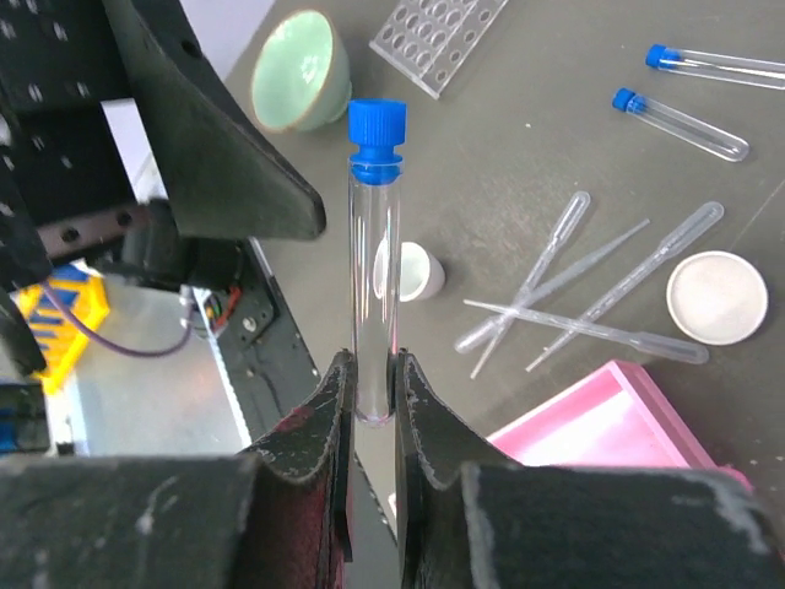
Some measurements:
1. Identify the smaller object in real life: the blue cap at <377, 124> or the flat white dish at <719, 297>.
The blue cap
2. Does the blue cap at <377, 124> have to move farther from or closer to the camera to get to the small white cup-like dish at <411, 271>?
Farther
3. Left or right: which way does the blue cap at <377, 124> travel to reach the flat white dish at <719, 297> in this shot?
Right
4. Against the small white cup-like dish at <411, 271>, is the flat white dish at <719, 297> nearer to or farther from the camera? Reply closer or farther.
Closer
